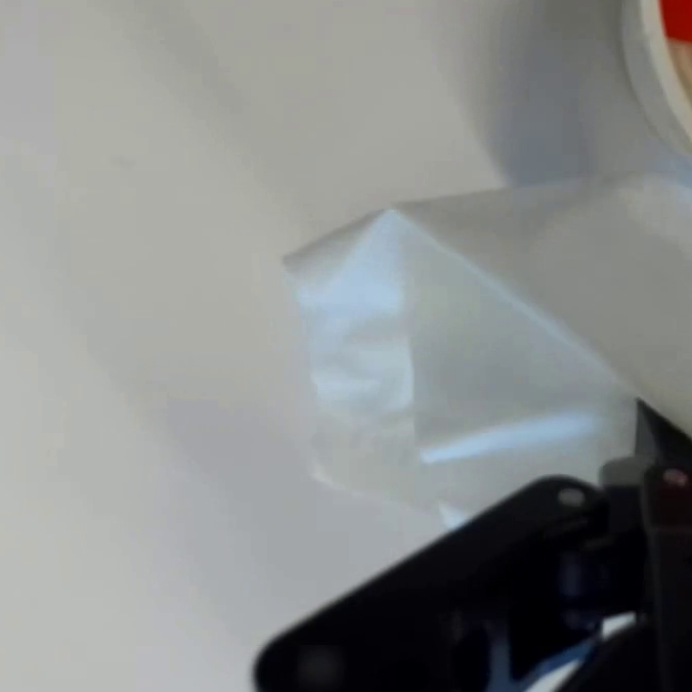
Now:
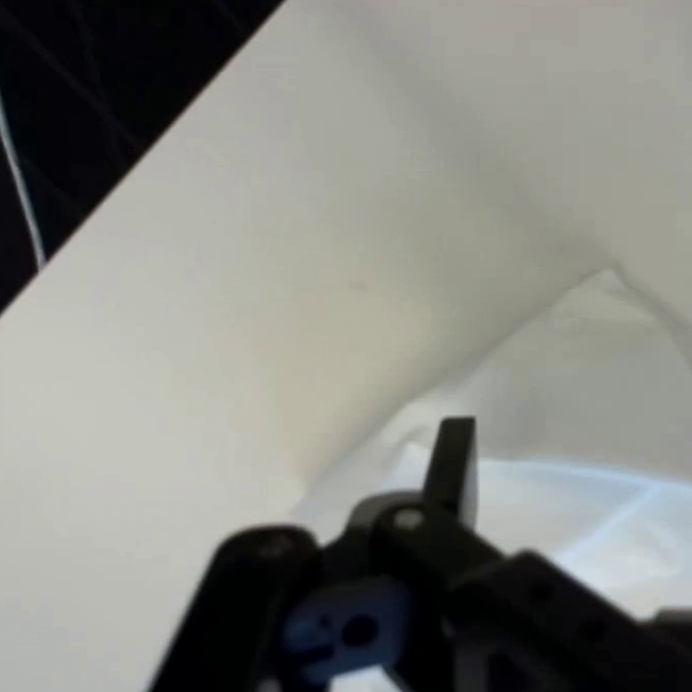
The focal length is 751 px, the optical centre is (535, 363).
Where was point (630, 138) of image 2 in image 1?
[378, 103]
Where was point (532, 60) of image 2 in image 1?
[308, 21]
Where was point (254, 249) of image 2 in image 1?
[22, 109]
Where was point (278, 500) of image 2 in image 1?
[3, 345]
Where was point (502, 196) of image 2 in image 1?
[266, 121]
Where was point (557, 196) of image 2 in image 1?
[313, 132]
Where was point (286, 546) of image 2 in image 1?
on the gripper
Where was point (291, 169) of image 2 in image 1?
[73, 49]
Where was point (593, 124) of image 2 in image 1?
[351, 84]
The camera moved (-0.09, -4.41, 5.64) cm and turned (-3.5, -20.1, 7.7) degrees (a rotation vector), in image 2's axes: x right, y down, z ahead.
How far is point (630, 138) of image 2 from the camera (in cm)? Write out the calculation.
Same point in image 1: (378, 103)
Lens distortion: small
With the camera's turn undone = (378, 103) rotated by (3.5, 20.1, -7.7) degrees = (606, 62)
Disparity in y = 62 − 138 = -76 px
Pixels from centre = 62 − 363 = -301 px
Depth = (focal length × move down − pixels from centre × move ahead) / disparity = (751 × (-4.41) − (-301) × 5.64) / (-76) = (-3311.91 − (-1697.64)) / (-76) = -1614.27 / (-76) = 21.2 cm
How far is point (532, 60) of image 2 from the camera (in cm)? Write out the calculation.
Same point in image 1: (308, 21)
Lens distortion: small
With the camera's turn undone = (308, 21) rotated by (3.5, 20.1, -7.7) degrees = (530, -1)
Disparity in y = -1 − 60 = -61 px
Pixels from centre = -1 − 363 = -364 px
Depth = (focal length × move down − pixels from centre × move ahead) / disparity = (751 × (-4.41) − (-364) × 5.64) / (-61) = (-3311.91 − (-2052.96)) / (-61) = -1258.95 / (-61) = 20.6 cm
